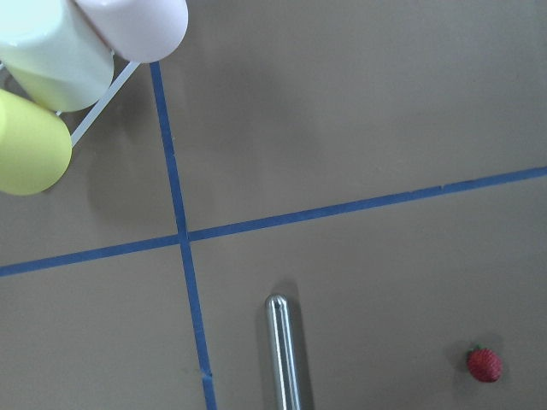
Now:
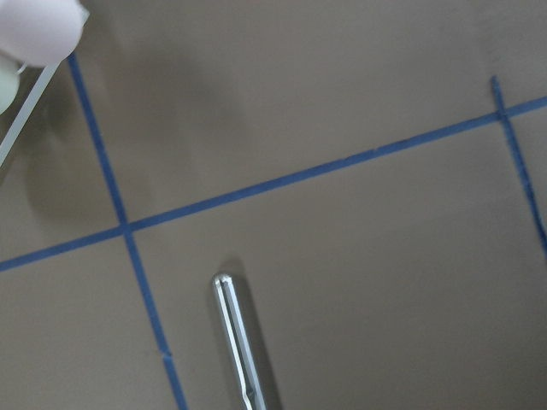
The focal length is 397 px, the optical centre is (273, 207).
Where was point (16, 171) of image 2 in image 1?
[80, 165]
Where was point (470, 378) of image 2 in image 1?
out of view
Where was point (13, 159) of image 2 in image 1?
[78, 153]
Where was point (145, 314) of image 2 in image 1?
[191, 328]
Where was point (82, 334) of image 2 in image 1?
[122, 341]
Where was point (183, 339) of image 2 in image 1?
[227, 359]
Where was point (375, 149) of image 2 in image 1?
[444, 188]
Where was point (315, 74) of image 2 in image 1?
[392, 107]
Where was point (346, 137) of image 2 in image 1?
[416, 173]
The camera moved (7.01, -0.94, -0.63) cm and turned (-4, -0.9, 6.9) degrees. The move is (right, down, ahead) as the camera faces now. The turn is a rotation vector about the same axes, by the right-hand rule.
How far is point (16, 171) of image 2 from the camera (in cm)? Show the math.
Match in image 1: (80, 165)
Lens distortion: small
Corrected for the turn = (80, 165) rotated by (4, 0.9, -6.9) degrees = (81, 160)
Parallax in x = 81 - 16 = 65 px
Pixels from centre = 81 - 273 = -192 px
Depth = (focal length × move right - pixels from centre × move ahead) / parallax = (397 × 7.01 - (-192) × (-0.63)) / 65 = (2782.97 - 120.96) / 65 = 2662.01 / 65 = 41.0 cm
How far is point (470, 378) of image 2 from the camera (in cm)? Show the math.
Match in image 1: out of view, so can't triangulate
Depth ≈ 40.2 cm
